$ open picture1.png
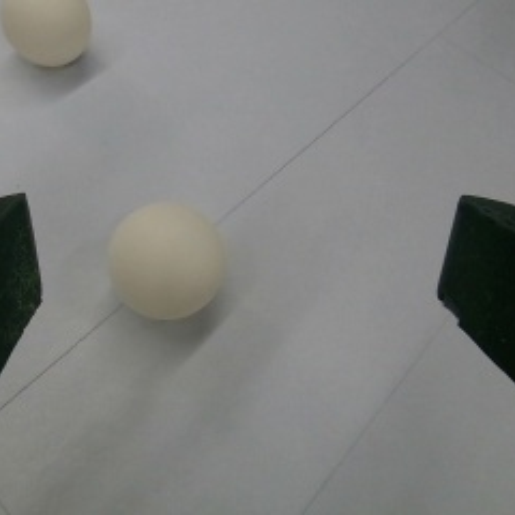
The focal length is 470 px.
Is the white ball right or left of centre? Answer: left
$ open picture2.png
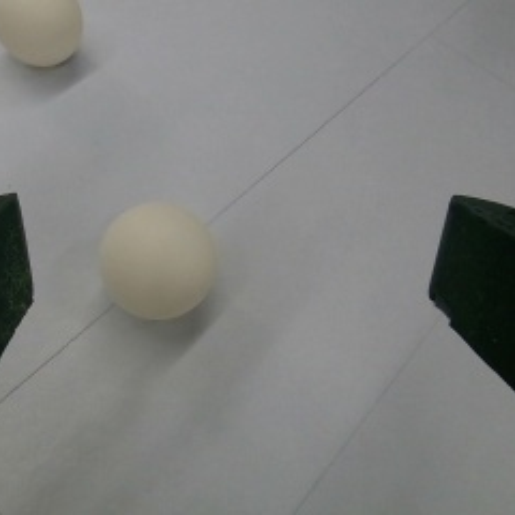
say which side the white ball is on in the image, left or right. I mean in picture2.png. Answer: left
